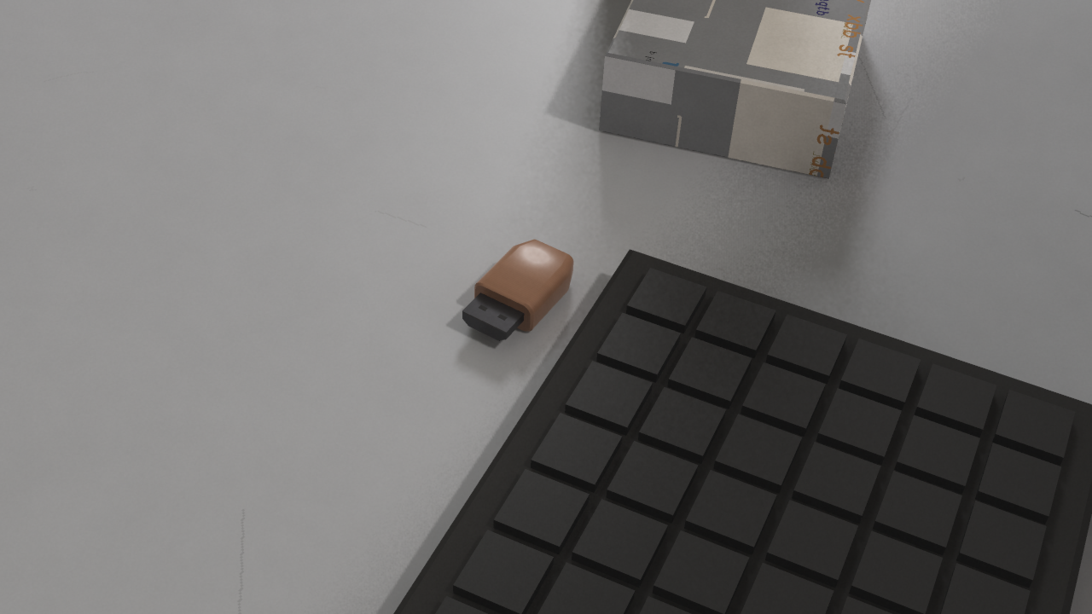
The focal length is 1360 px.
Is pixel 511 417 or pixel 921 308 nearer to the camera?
pixel 511 417

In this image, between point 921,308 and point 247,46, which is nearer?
point 921,308

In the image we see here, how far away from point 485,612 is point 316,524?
0.053 metres

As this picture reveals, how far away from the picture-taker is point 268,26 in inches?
18.29

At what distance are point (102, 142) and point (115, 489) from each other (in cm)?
13.6

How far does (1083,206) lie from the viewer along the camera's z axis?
41.1cm

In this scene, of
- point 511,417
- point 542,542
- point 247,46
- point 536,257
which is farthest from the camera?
point 247,46

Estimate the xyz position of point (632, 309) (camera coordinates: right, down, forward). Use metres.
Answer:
(0.022, 0.001, 0.349)

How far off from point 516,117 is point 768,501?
0.175 meters

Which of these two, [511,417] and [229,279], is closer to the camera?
[511,417]

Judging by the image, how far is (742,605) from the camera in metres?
0.289

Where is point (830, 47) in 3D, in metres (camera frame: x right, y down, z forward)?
(0.087, -0.079, 0.415)

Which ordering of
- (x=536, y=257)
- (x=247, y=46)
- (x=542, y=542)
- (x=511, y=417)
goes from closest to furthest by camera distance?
(x=542, y=542) < (x=511, y=417) < (x=536, y=257) < (x=247, y=46)

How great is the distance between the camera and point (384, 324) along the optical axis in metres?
0.364

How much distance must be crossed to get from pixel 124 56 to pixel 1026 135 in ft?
0.969

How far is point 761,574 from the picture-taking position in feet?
0.955

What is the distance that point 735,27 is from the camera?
16.57 inches

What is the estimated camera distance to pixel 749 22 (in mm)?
423

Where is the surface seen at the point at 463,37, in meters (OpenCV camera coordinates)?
(-0.028, -0.092, 0.464)

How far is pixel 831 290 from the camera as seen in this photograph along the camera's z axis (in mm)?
381

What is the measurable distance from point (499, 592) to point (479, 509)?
0.080ft

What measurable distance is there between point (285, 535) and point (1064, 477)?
7.17 inches

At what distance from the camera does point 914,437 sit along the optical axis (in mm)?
320
